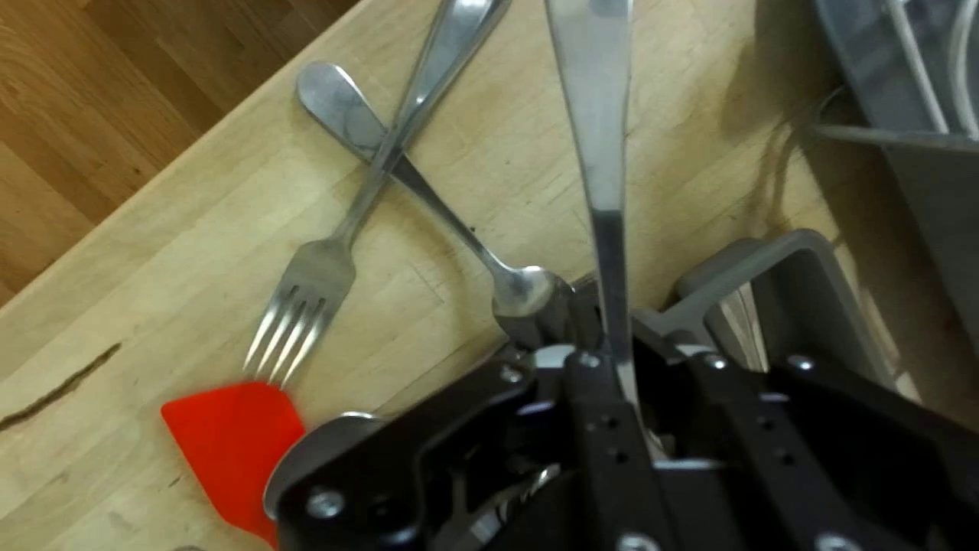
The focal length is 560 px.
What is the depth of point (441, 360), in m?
0.26
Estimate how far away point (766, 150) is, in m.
0.25
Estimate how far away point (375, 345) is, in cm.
25.7
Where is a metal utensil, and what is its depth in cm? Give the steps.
Pixel: (334, 437)
Edge pixels: (262, 501), (363, 412)
Apparent span = sqrt((363 - 262)^2 + (501 - 412)^2) = 135 px
True span: about 5.8 cm
Distance from the camera = focal length * true span / apparent span = 560 * 5.8 / 135 = 24.1 cm
